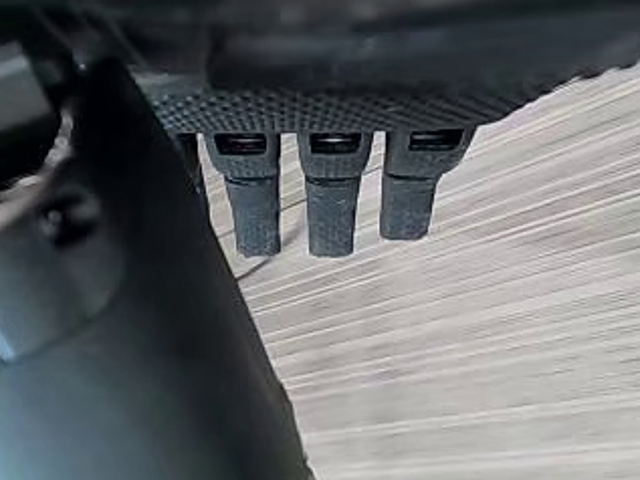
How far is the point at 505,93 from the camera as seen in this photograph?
77 millimetres

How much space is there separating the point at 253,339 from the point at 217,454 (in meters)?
0.014

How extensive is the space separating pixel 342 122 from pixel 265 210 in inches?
2.59

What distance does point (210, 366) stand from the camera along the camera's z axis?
0.195ft

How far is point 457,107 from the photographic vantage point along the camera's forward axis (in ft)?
0.280

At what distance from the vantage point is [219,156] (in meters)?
0.120

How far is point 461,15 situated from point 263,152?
7.4 cm

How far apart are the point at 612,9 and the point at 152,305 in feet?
0.156

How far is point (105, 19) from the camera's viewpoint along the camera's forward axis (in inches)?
2.06

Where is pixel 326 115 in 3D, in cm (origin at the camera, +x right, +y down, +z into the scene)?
(0.1, -1.8, 9.0)

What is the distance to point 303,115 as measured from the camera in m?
0.089

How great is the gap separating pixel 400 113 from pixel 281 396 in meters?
0.043

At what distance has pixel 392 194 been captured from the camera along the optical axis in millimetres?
152

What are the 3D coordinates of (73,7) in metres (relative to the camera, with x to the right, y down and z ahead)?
(-0.020, -0.019, 0.050)

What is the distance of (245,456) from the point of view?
2.47 inches

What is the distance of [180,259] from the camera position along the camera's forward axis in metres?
0.058

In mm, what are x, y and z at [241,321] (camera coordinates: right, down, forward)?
(-9, 9, 67)

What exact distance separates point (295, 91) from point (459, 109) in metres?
0.026
